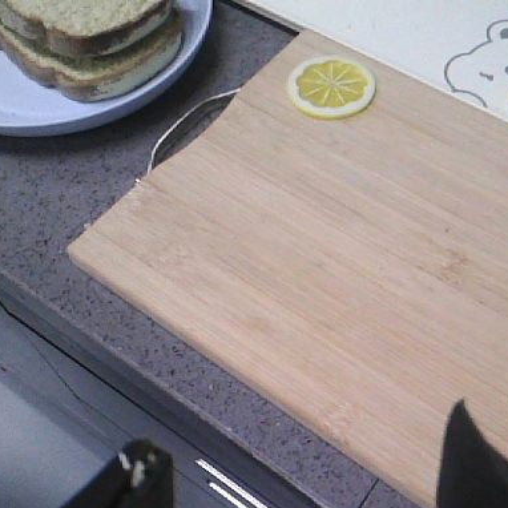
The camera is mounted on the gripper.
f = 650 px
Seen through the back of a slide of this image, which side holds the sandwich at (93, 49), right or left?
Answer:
Right
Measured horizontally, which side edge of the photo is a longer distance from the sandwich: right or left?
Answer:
Right
